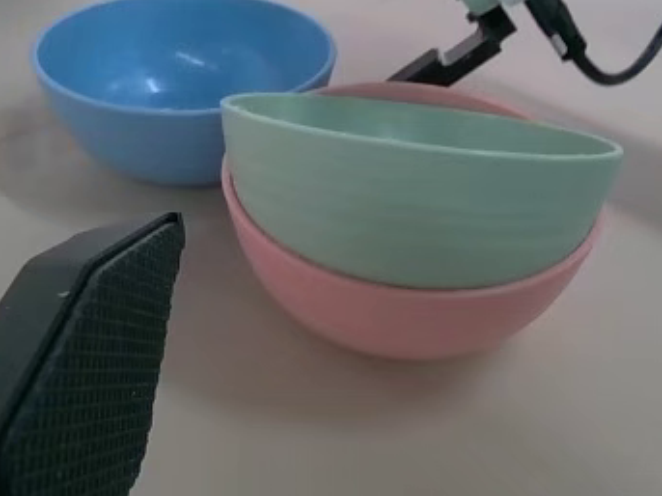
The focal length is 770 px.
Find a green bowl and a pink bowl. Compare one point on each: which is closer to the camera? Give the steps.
Green bowl: pixel (390, 193), depth ≈ 19.7 cm
Pink bowl: pixel (361, 315), depth ≈ 21.7 cm
Comparison: 19.7 < 21.7
Closer to the camera: green bowl
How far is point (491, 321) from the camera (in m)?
0.221
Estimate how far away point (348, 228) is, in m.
0.204
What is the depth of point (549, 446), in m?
0.232
